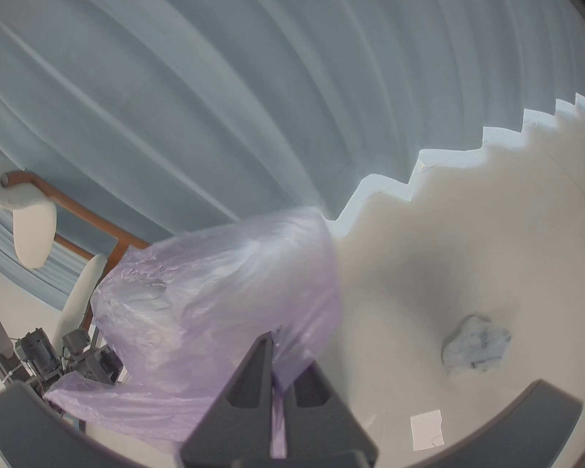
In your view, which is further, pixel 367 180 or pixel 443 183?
pixel 367 180

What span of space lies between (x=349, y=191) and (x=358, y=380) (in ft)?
1.47

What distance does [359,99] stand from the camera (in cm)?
31.9

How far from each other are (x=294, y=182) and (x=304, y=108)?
0.18 meters

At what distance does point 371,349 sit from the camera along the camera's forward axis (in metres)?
0.32

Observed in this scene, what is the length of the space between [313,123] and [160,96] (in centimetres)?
31.6

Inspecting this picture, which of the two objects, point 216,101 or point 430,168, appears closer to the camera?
point 216,101

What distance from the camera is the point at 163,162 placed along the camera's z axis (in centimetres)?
32.2

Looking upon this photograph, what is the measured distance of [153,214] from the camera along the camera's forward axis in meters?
0.43

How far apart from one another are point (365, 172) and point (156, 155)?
518 mm

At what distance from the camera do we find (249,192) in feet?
1.55

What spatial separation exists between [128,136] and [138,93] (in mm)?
86

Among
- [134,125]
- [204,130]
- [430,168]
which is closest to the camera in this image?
[134,125]

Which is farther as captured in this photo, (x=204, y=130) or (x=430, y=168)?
(x=430, y=168)

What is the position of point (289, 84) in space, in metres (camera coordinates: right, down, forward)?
(-0.003, -0.278, 0.298)

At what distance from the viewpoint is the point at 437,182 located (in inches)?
16.49

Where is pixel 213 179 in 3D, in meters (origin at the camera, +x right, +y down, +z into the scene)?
(-0.180, -0.126, 0.402)

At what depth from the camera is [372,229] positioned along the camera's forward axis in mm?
469

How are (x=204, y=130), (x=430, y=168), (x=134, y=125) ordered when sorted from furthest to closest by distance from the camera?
(x=430, y=168)
(x=204, y=130)
(x=134, y=125)

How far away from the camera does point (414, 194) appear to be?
44.5cm

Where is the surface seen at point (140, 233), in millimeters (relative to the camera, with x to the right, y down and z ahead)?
(-433, -3, 444)

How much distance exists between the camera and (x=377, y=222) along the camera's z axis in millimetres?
471

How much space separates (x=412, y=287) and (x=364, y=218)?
0.23 m
